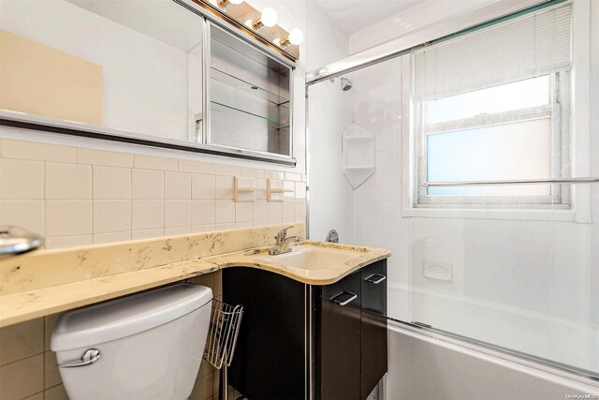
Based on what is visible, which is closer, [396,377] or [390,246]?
[396,377]

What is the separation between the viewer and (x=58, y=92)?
0.81 meters

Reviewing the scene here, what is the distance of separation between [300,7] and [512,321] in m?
2.31

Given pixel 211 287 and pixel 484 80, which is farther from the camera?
pixel 484 80

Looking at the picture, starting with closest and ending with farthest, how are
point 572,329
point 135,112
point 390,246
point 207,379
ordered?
1. point 135,112
2. point 207,379
3. point 572,329
4. point 390,246

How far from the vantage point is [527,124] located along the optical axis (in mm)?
1541

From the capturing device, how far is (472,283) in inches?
65.9

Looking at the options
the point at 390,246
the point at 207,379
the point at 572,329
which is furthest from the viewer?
the point at 390,246

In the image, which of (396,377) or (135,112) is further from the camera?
(396,377)

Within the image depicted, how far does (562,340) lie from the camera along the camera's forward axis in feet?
4.47

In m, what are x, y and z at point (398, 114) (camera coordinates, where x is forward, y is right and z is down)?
(2.01, 0.75, -0.65)

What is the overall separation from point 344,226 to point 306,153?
2.39 feet

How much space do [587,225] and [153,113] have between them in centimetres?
215

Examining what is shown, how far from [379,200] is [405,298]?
2.45 feet

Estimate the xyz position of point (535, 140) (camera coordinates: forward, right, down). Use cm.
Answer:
(152, 136, -34)

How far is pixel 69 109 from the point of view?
0.82 metres

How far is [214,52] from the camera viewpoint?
1.25 meters

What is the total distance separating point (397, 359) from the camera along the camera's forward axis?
142 cm

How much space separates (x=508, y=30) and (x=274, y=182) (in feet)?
5.03

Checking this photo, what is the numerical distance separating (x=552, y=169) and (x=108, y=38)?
7.09ft

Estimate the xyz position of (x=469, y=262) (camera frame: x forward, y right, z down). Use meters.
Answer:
(1.68, 1.08, 0.40)

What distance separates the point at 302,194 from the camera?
1701mm

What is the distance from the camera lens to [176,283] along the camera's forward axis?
0.99 metres
